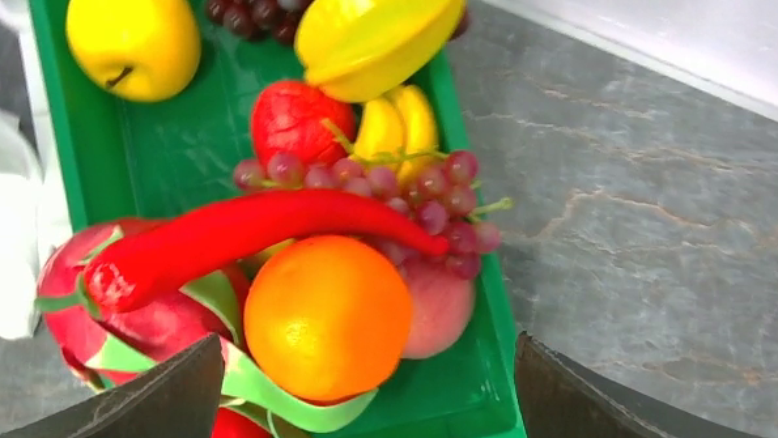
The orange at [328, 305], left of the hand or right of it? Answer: left
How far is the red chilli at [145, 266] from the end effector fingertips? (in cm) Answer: 11.0
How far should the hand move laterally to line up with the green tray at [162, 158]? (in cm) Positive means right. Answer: -15.1
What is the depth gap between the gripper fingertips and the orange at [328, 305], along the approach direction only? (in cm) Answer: 4.7
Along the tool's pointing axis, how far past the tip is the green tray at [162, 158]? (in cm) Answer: 22.9
